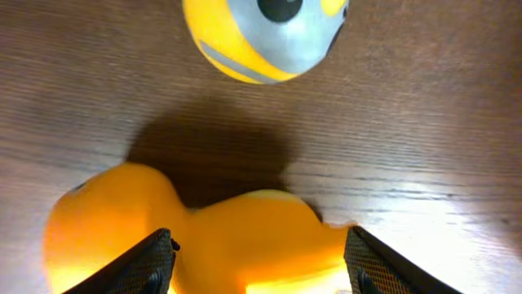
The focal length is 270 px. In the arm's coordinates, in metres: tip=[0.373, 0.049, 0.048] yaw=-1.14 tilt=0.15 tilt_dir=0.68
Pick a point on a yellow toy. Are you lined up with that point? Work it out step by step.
Yellow toy: pixel (263, 39)
Going straight down, the gripper lands at: (261, 213)
Gap right in the image: about 0.000 m
Gap up in the image: about 0.068 m
Image right, in the arm's axes = (cos(yaw), sin(yaw)) = (cos(-1.14), sin(-1.14)) = (0.418, -0.909)
Image up, in the arm's axes = (-sin(yaw), cos(yaw)) = (0.909, 0.418)
Move = gap right * image right + gap up * image up = 0.000 * (0.418, -0.909) + 0.068 * (0.909, 0.418) = (0.062, 0.028) m
New position = tip + move = (0.373, 0.049) + (0.062, 0.028) = (0.435, 0.077) m
Length of the move = sqrt(0.062^2 + 0.028^2) = 0.068 m
Lined up (within 0.02 m)? 0.068 >= 0.02, so no
